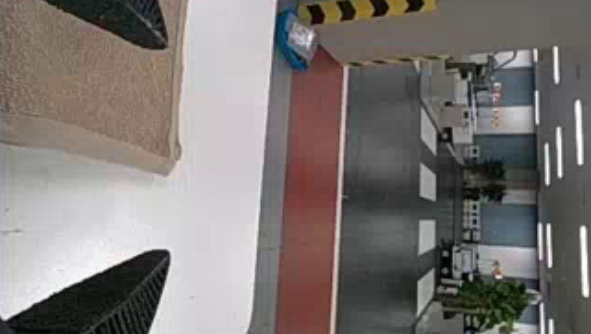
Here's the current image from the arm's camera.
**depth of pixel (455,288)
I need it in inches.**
338.1in.

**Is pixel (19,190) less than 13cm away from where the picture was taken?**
No.

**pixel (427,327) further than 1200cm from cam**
No.

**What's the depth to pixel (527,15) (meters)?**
2.031m.

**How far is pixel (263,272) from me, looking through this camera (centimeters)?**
209.0cm.

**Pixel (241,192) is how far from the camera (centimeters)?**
45.7cm.

